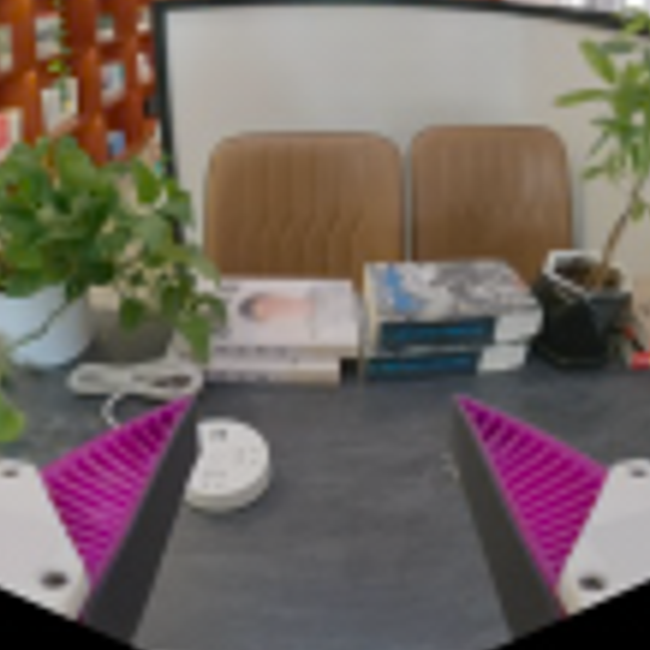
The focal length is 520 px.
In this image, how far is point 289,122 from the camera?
4.971ft

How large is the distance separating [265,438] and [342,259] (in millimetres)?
612

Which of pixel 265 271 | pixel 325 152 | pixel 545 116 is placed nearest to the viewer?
pixel 325 152

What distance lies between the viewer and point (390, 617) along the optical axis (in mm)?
378

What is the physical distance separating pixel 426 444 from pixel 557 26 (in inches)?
47.61

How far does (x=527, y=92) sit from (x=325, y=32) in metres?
0.657

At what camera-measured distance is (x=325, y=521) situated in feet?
1.523

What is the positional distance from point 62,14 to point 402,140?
2526 millimetres

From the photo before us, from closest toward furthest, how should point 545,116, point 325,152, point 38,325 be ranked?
point 38,325 < point 325,152 < point 545,116

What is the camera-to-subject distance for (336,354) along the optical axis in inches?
24.41

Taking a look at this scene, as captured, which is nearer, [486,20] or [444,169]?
[444,169]

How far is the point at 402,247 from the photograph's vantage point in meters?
1.084

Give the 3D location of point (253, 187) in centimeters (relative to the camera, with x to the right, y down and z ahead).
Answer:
(-14.8, -27.9, 104.2)

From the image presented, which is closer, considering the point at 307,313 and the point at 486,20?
the point at 307,313

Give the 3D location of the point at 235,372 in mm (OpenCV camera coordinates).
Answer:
(-105, 59, 615)

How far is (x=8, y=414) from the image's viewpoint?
501 mm

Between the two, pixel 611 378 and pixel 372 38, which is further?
pixel 372 38

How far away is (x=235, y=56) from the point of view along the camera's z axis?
1.393m

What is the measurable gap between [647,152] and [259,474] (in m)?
0.503

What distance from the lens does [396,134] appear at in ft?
5.057

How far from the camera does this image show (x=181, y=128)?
4.962 ft

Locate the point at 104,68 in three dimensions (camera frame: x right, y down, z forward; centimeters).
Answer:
(-156.7, -171.8, 309.1)

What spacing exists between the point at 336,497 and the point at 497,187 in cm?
89.6
